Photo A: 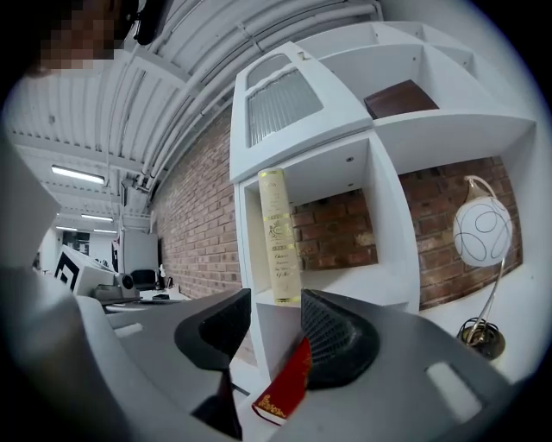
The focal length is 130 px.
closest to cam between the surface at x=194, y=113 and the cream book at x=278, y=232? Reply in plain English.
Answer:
Weighing the surface at x=194, y=113 against the cream book at x=278, y=232 for camera distance, the nearer is the cream book at x=278, y=232.
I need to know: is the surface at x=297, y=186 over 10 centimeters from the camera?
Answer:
Yes
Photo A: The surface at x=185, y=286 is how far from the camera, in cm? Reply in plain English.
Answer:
Looking through the camera, the surface at x=185, y=286 is about 106.2 centimeters away.
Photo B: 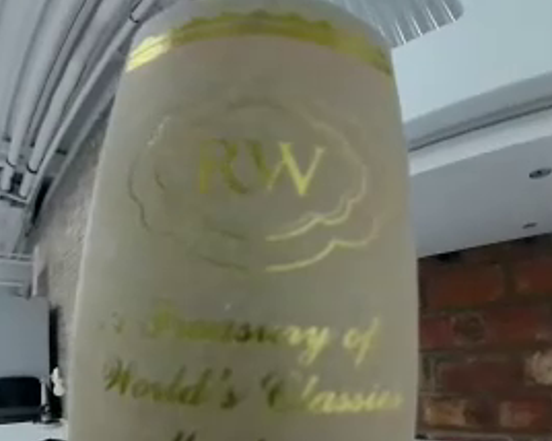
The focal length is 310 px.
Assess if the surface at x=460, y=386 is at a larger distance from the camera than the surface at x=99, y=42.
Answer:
No
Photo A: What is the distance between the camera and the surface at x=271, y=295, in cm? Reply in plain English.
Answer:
Judging by eye, the surface at x=271, y=295 is 23.0 centimeters from the camera.
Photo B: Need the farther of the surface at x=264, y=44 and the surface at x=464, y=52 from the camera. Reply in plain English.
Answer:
As for the surface at x=264, y=44 and the surface at x=464, y=52, the farther away is the surface at x=464, y=52.
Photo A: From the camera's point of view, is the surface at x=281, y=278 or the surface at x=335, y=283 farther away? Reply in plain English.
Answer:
In terms of distance to the camera, between the surface at x=335, y=283 and the surface at x=281, y=278 the larger belongs to the surface at x=335, y=283.
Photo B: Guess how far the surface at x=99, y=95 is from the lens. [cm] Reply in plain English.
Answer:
Seen from the camera, the surface at x=99, y=95 lies at a depth of 174.5 centimeters.
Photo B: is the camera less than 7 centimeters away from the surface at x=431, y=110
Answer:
No
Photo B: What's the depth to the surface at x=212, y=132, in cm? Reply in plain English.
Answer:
The camera sees the surface at x=212, y=132 at a depth of 5.7 centimeters.
